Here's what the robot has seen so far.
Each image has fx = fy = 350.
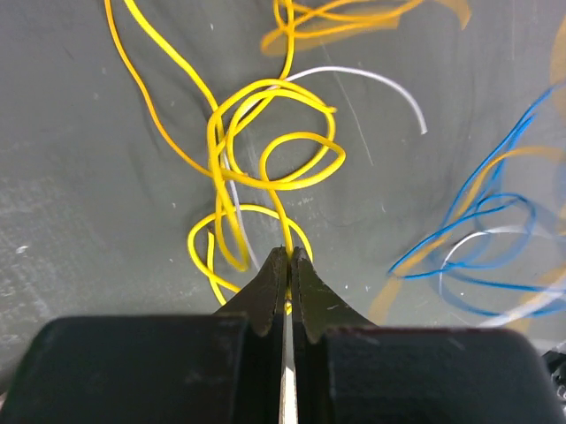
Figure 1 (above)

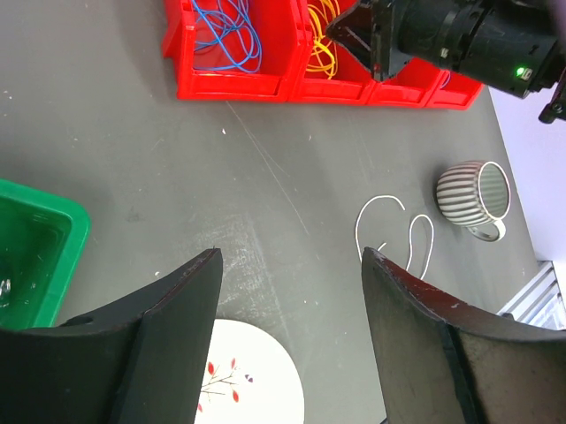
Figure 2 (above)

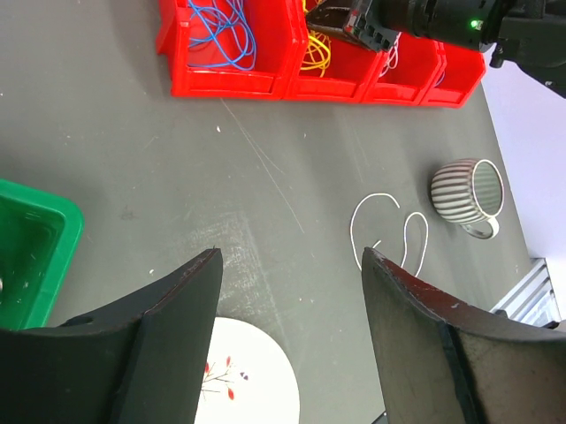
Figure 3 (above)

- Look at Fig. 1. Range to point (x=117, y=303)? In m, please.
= 0.163
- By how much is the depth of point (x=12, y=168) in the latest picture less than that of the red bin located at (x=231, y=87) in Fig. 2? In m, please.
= 0.064
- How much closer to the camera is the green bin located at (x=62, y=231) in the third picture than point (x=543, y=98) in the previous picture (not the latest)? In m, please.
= 0.409
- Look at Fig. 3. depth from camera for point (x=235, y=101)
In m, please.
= 0.382
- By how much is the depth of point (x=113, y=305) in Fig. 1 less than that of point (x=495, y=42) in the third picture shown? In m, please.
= 0.130
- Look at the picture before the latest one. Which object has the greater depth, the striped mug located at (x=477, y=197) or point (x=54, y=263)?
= striped mug located at (x=477, y=197)
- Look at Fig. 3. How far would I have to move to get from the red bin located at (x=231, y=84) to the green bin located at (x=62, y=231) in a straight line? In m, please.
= 0.198
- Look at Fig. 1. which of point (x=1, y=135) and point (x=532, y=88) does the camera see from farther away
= point (x=532, y=88)
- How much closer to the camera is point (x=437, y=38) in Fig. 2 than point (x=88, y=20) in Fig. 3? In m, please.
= 0.053
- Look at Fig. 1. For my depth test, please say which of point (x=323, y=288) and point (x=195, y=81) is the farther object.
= point (x=195, y=81)
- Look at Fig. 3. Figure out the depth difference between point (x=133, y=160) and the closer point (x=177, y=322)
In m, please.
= 0.224
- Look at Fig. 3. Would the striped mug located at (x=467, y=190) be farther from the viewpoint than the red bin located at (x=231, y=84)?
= yes
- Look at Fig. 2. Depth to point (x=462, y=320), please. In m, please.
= 0.073
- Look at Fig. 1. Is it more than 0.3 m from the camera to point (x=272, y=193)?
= no
